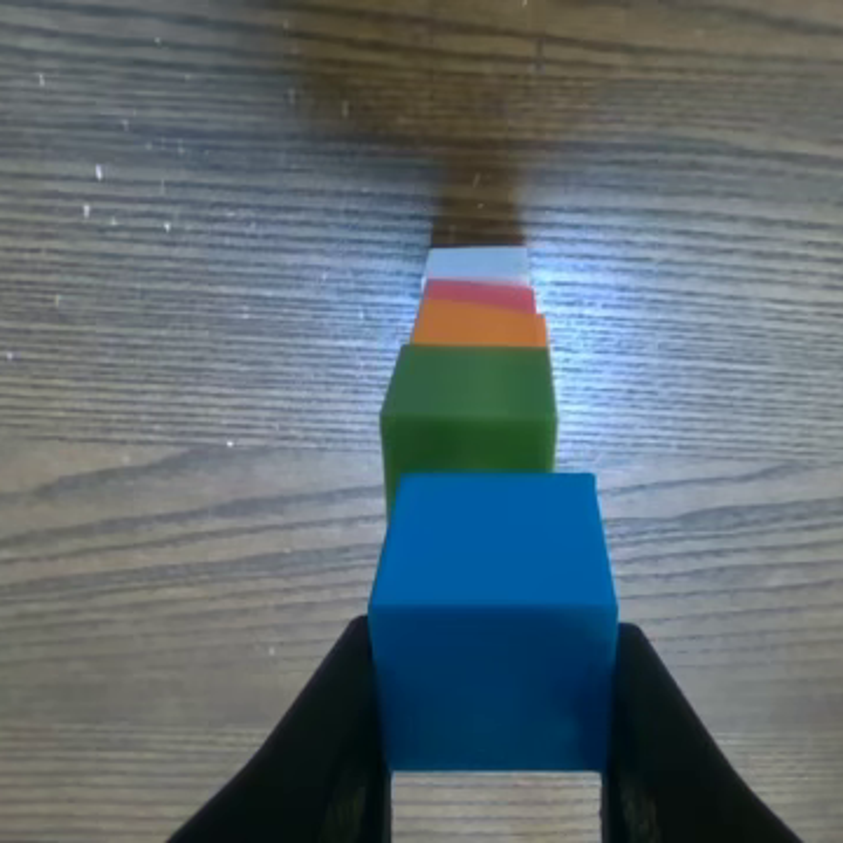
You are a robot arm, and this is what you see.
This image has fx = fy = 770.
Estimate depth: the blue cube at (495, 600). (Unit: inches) I'd say 3.1 inches.
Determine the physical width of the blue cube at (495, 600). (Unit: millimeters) Close to 26 millimeters.
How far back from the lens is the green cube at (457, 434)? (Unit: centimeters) Approximately 11.7 centimeters.
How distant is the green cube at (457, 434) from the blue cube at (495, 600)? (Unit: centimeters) roughly 4.1 centimeters
